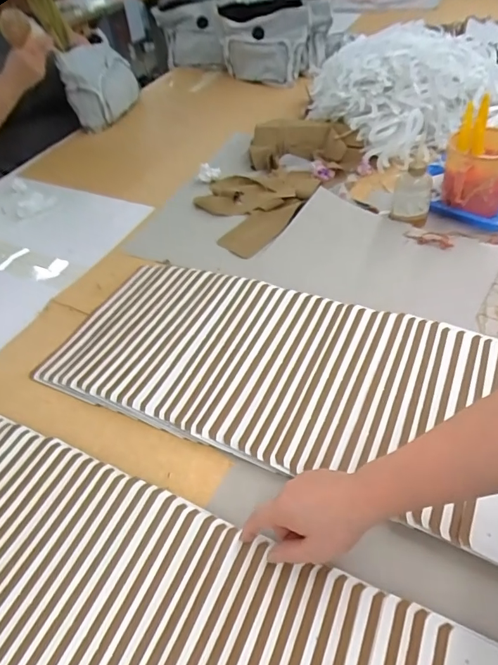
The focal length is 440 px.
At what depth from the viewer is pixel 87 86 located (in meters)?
1.062

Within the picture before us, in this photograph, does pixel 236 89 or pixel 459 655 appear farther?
pixel 236 89

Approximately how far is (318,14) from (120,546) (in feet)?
4.612

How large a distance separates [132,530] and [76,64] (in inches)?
41.13

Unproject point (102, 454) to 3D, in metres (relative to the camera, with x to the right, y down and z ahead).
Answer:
(-0.180, 0.149, 0.542)

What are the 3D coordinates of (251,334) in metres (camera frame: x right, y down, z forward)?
(0.004, 0.002, 0.663)

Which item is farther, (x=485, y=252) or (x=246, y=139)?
(x=246, y=139)

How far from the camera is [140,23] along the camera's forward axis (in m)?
2.258

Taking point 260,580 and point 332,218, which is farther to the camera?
point 332,218

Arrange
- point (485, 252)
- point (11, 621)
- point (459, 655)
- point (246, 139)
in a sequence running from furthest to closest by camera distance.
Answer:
point (246, 139), point (485, 252), point (11, 621), point (459, 655)

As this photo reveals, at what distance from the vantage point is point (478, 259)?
0.738 meters

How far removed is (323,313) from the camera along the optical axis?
0.674 metres

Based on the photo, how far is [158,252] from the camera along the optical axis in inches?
32.22

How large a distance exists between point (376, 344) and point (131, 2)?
2.213 metres

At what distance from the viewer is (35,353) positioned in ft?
2.187

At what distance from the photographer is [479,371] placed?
0.575 meters

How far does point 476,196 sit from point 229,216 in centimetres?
45.6

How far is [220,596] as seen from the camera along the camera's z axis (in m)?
0.427

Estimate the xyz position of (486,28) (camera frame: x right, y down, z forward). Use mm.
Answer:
(730, -930, 1350)

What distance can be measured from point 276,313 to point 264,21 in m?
0.981

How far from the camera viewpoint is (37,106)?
50.74 inches

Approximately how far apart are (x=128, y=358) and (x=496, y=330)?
53.9cm

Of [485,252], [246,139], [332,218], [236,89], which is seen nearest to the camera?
[485,252]
